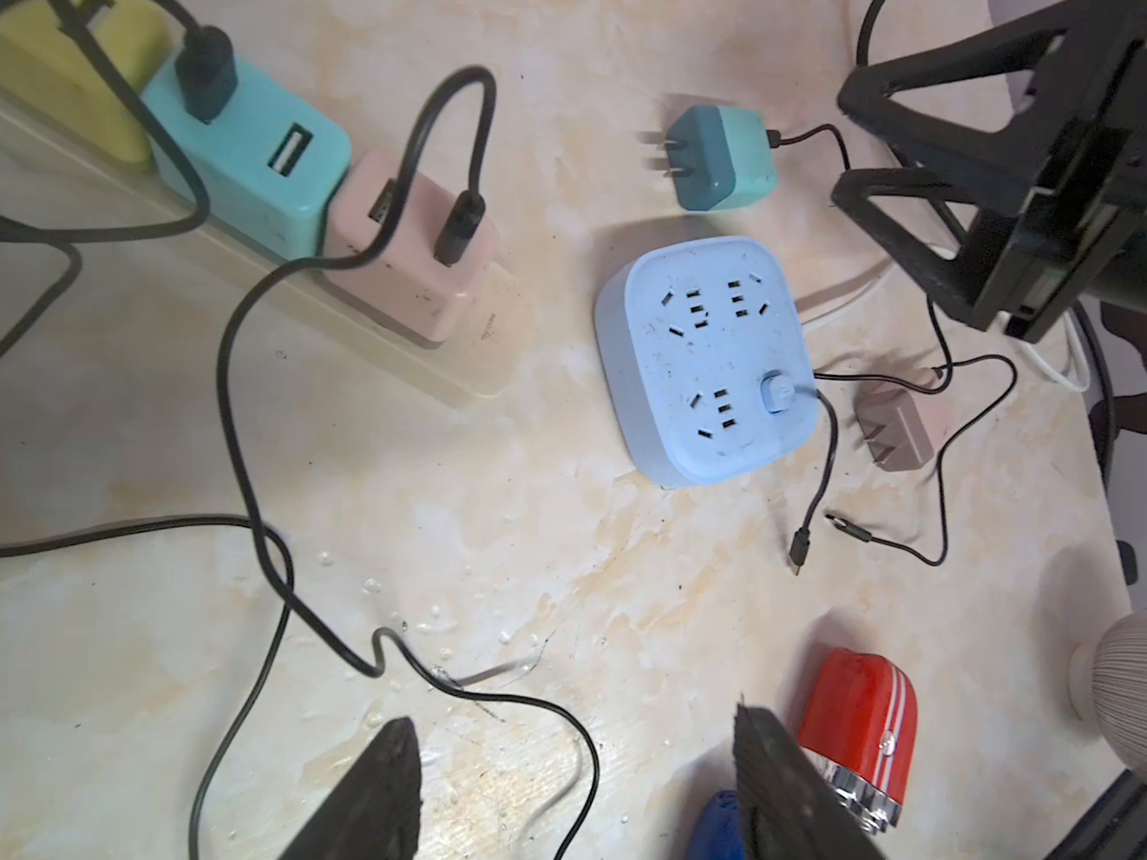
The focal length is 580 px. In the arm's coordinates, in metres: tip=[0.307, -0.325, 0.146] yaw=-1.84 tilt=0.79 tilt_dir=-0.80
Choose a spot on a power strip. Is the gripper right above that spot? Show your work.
Power strip: at (441, 367)
Spot straight below the gripper: (403, 643)
Gap right in the picture ≈ 0.001 m
Gap up in the picture ≈ 0.089 m
Picture right, in the arm's axes = (cos(yaw), sin(yaw)) = (cos(-1.84), sin(-1.84)) = (-0.266, -0.964)
Picture up, in the arm's axes = (-sin(yaw), cos(yaw)) = (0.964, -0.266)
Move = gap right × picture right + gap up × picture up = 0.001 × (-0.266, -0.964) + 0.089 × (0.964, -0.266) = (0.086, -0.025) m
Target = tip + move = (0.307, -0.325) + (0.086, -0.025) = (0.393, -0.350) m
Length of the move = √(0.086² + (-0.025)²) = 0.090 m
Lined up (within 0.02 m)? 0.090 ≥ 0.02, so no
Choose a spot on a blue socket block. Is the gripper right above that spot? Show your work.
Blue socket block: at (708, 357)
Spot straight below the gripper: (403, 643)
Gap right in the picture ≈ 0.117 m
Gap up in the picture ≈ 0.107 m
Picture right, in the arm's axes = (cos(yaw), sin(yaw)) = (cos(-1.84), sin(-1.84)) = (-0.266, -0.964)
Picture up, in the arm's axes = (-sin(yaw), cos(yaw)) = (0.964, -0.266)
Move = gap right × picture right + gap up × picture up = 0.117 × (-0.266, -0.964) + 0.107 × (0.964, -0.266) = (0.072, -0.141) m
Target = tip + move = (0.307, -0.325) + (0.072, -0.141) = (0.379, -0.466) m
Length of the move = √(0.072² + (-0.141)²) = 0.158 m
Lined up (within 0.02 m)? 0.158 ≥ 0.02, so no
